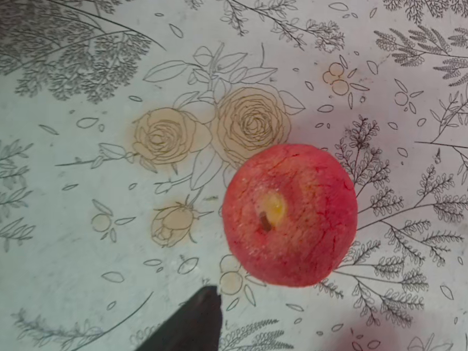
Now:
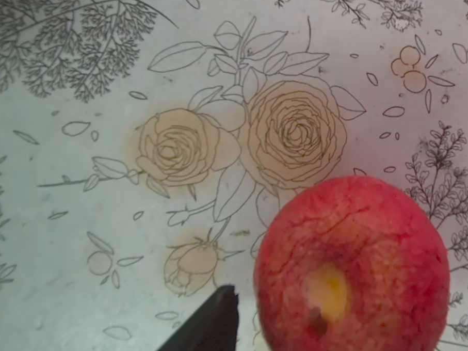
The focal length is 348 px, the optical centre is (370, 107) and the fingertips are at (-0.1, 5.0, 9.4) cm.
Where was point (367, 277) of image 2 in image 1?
[296, 193]
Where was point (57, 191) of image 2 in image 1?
[70, 169]
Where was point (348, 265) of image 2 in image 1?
[285, 188]
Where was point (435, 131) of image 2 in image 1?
[356, 122]
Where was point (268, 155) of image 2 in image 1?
[232, 140]
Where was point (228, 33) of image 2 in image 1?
[203, 54]
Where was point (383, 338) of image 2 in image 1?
[306, 229]
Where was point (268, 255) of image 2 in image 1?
[232, 189]
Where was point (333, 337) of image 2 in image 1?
[274, 232]
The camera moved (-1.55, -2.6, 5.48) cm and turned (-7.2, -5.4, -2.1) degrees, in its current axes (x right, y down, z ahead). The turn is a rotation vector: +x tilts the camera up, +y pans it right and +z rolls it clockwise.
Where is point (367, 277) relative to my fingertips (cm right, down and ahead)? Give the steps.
In image 1: (296, 193)
Lens distortion: small
Corrected for the turn = (296, 193) rotated by (7.2, 5.4, 2.1) degrees = (329, 145)
Shift in y = 145 - 277 = -132 px
Pixels from centre = 145 - 107 = 38 px
Depth = (focal length × move down - pixels from centre × move ahead) / shift = (348 × (-2.6) - 38 × 5.48) / (-132) = (-904.8 - 208.24) / (-132) = -1113.04 / (-132) = 8.4 cm
Right of the camera ≈ -0.1 cm
Down from the camera ≈ 3.9 cm
Offset = (right, down, depth) - fingertips = (-0.1, 3.9, 8.4) - (-0.1, 5.0, 9.4) = (0.0, -1.1, -1.0) cm
Would the fingertips close on that exact spot? maybe
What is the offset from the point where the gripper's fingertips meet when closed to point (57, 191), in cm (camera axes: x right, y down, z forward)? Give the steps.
In image 1: (70, 169)
Lens distortion: small
Corrected for the turn = (70, 169) rotated by (7.2, 5.4, 2.1) degrees = (125, 112)
Shift in y = 112 - 191 = -79 px
Pixels from centre = 112 - 107 = 5 px
Depth = (focal length × move down - pixels from centre × move ahead) / shift = (348 × (-2.6) - 5 × 5.48) / (-79) = (-904.8 - 27.4) / (-79) = -932.2 / (-79) = 11.8 cm
Right of the camera ≈ -10.7 cm
Down from the camera ≈ 2.7 cm
Offset = (right, down, depth) - fingertips = (-10.7, 2.7, 11.8) - (-0.1, 5.0, 9.4) = (-10.6, -2.3, 2.4) cm
Would the fingertips close on that exact spot? no
